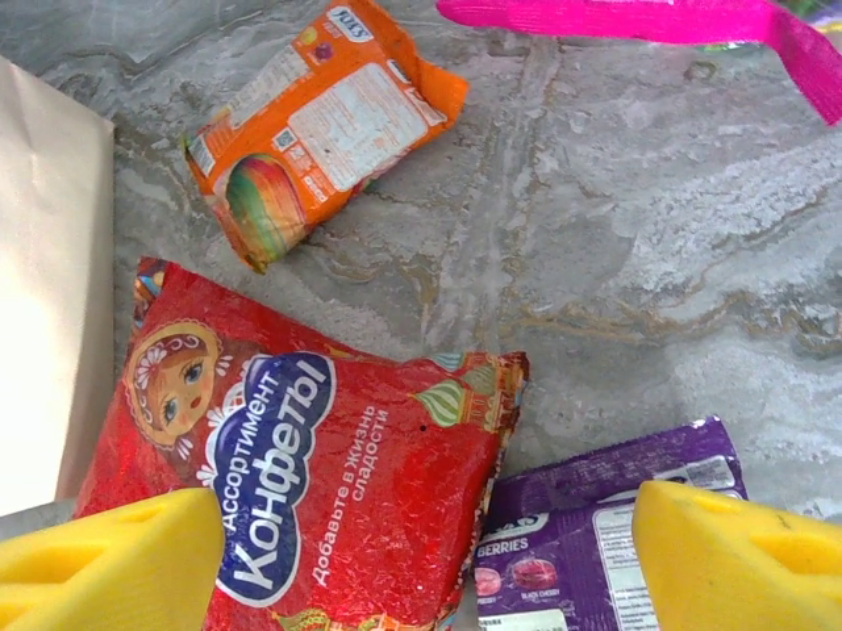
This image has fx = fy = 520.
Prompt: In the picture, would the purple packet at x=619, y=538 be moved right or left to get to the large red cookie bag at x=303, y=487?
Response: Left

Prompt: How should the gripper move sideways to line up with the orange-white packet at x=316, y=125: to the left or to the right?
Response: Left

Prompt: Looking at the photo, should the gripper move up or down to increase its distance from the purple packet at x=619, y=538?
Response: Up

